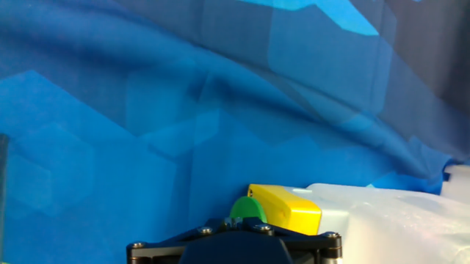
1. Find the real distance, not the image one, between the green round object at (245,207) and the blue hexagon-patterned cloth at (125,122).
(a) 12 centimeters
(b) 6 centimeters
a
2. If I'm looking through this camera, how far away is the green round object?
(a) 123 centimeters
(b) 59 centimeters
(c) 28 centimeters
c
